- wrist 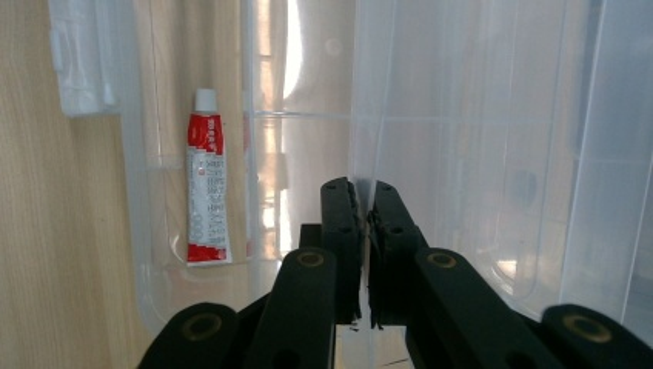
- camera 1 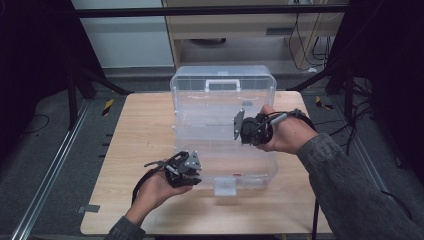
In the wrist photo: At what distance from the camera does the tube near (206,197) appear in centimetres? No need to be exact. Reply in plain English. The tube near (206,197) sits about 25 cm away.
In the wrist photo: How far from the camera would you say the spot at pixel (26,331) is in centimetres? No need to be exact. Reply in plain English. 23 cm or so.
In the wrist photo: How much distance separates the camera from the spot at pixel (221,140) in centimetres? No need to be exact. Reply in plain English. The camera is 25 cm from the spot at pixel (221,140).
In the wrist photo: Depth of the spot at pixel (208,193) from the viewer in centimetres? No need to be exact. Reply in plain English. 25 cm or so.
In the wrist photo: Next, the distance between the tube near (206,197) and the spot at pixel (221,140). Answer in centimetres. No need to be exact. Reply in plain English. About 4 cm.
